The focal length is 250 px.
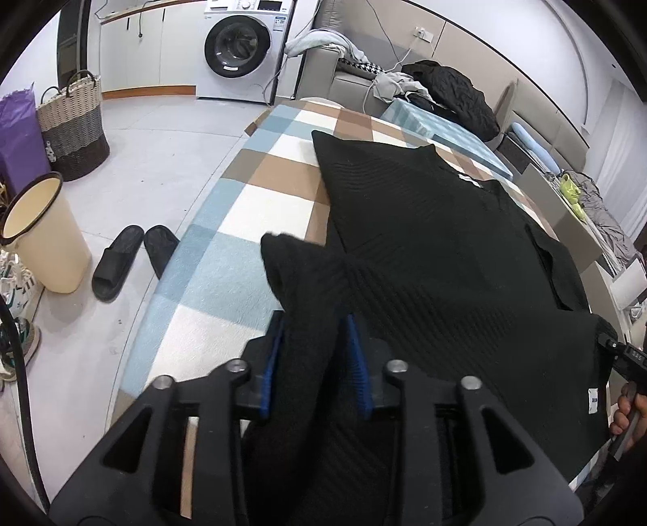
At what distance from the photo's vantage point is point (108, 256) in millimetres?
622

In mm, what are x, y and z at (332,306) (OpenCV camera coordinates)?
(10, 30, 136)

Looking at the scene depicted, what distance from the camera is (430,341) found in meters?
0.146

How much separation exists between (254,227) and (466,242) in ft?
0.727

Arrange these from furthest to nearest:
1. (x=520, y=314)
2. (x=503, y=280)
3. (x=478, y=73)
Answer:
(x=478, y=73)
(x=503, y=280)
(x=520, y=314)

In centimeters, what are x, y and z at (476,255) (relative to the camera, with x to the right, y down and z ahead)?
(17.8, 0.2, 22.9)

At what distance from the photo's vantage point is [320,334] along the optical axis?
0.120 metres

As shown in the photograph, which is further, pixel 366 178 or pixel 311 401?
pixel 366 178

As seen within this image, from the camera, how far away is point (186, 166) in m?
1.084

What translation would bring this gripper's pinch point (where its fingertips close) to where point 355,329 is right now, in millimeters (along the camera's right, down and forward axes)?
(18, -3, -29)

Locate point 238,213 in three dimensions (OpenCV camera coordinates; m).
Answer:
(-0.068, -0.036, 0.213)

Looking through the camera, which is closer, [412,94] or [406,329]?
[406,329]

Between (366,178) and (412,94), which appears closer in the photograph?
(366,178)

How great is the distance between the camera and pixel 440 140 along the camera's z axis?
36.03 inches

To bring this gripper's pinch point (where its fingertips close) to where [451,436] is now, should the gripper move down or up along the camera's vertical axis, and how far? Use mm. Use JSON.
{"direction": "down", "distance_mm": 23}

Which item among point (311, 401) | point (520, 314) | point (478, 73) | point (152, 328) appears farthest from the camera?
point (478, 73)

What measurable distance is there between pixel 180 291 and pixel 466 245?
27.5 cm

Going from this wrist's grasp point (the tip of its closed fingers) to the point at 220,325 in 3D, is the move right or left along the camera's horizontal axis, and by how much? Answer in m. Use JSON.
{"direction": "left", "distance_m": 0.060}

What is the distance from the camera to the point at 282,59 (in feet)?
4.748

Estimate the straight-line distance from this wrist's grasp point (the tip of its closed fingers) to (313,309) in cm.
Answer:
0.5

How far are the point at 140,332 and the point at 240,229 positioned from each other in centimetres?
11.6

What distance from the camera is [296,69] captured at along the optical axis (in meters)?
1.453

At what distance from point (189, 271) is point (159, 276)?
2.081 feet

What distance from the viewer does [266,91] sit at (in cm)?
165.7

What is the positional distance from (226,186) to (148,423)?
22.4 centimetres

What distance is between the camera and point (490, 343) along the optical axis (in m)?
0.156

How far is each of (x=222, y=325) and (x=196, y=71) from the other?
7.553ft
